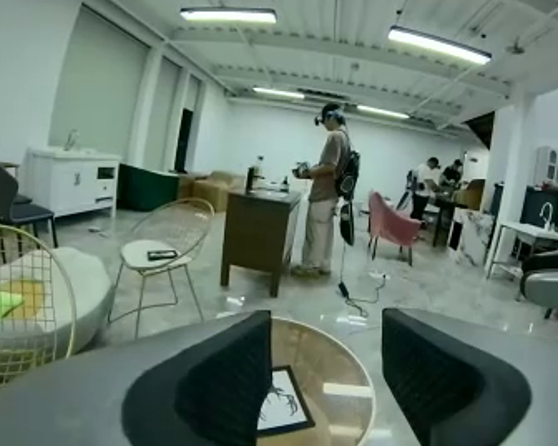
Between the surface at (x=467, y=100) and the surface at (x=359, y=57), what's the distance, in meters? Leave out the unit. 2.448
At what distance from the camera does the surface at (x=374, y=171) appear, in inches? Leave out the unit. 175.7
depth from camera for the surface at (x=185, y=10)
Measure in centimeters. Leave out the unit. 219.1
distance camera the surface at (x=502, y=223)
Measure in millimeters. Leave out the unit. 2334
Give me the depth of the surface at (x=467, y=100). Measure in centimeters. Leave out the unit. 347.3
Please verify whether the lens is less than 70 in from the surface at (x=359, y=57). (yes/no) no
